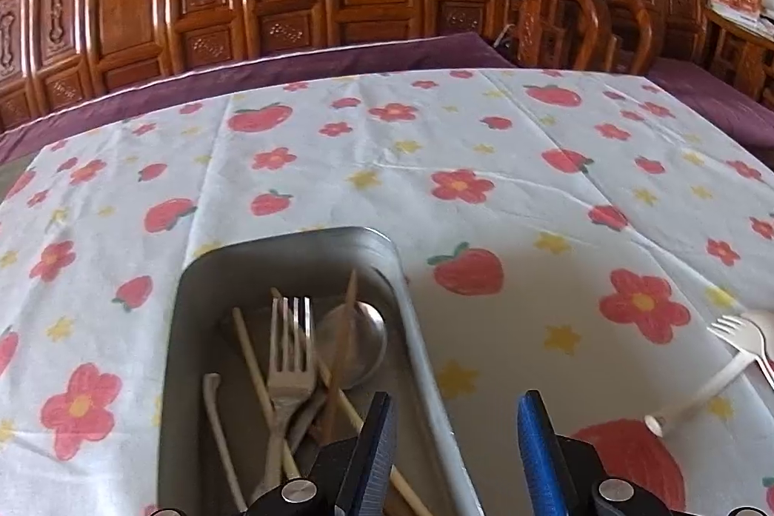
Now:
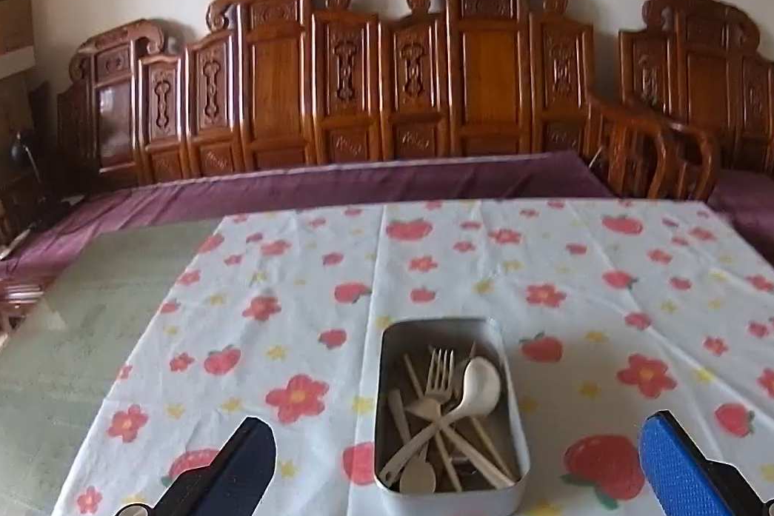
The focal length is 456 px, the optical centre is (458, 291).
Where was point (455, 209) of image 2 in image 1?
[325, 87]
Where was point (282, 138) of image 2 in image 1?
[133, 50]
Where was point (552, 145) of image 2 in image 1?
[448, 27]
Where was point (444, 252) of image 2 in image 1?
[306, 140]
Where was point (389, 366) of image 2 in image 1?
[207, 330]
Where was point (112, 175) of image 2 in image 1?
out of view
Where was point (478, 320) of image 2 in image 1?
[351, 232]
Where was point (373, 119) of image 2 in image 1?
[235, 13]
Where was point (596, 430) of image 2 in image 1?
[588, 415]
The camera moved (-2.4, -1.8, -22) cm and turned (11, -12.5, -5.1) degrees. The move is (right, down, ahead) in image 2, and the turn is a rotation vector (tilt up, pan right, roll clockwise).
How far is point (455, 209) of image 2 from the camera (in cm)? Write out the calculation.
In image 1: (325, 87)
Lens distortion: too large to triangulate
Depth by eye ≈ 82.9 cm
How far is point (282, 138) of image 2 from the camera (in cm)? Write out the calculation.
In image 1: (133, 50)
Lens distortion: too large to triangulate
Depth by eye ≈ 137.7 cm
